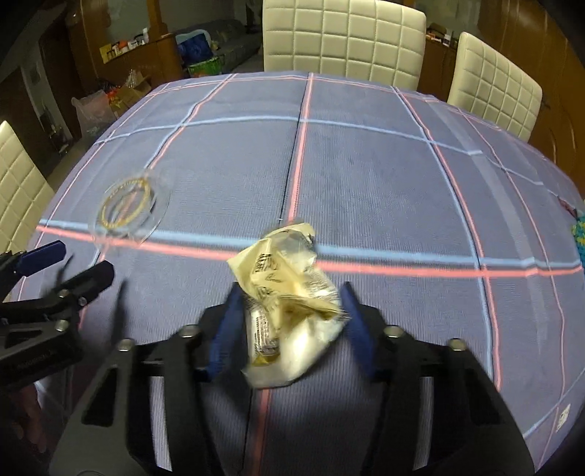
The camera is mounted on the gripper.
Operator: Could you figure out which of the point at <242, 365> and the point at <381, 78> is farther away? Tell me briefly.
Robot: It's the point at <381, 78>.
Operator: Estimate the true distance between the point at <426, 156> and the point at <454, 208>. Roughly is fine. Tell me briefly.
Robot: approx 7 centimeters
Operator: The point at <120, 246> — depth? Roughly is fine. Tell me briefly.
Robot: The point at <120, 246> sits about 14 centimeters away.
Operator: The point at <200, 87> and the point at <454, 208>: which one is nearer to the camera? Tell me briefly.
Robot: The nearer one is the point at <454, 208>.
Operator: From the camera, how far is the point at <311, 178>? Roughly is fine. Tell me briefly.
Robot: Approximately 18 centimeters.
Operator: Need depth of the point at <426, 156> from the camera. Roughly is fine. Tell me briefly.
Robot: The camera is 20 centimeters from the point at <426, 156>.
